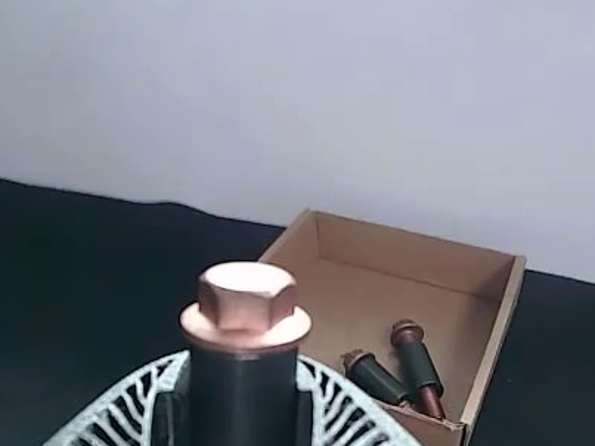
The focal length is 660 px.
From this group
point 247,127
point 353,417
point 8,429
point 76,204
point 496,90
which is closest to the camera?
point 353,417

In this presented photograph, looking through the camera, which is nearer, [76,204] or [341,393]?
[341,393]

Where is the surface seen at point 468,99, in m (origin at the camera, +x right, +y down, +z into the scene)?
(0.109, -0.078, 0.435)

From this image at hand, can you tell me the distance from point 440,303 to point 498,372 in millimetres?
64

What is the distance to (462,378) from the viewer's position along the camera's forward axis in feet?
1.26

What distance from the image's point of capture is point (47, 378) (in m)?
0.40

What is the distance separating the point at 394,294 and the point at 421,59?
0.15 metres

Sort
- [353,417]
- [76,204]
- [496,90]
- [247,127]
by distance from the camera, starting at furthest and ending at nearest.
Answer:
[76,204] > [247,127] > [496,90] > [353,417]

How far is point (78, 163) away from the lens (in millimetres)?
582

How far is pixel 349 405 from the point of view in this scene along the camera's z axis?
0.364ft

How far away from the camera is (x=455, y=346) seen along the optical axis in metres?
0.41

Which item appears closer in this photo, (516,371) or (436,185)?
(516,371)

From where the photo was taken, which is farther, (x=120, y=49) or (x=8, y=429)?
(x=120, y=49)

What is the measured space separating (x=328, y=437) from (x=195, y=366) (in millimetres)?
27

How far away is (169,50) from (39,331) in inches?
8.71

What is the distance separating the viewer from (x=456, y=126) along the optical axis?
446mm

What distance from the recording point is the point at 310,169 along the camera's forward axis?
50.1 centimetres

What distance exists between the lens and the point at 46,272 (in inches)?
19.29

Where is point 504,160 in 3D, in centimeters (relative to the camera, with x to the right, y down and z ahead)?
(13.5, -4.1, 44.5)

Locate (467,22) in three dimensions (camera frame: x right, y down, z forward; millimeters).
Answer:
(101, -119, 413)

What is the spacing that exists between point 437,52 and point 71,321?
0.29m

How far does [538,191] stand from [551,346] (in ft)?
0.34

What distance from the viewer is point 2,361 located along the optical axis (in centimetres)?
41.0
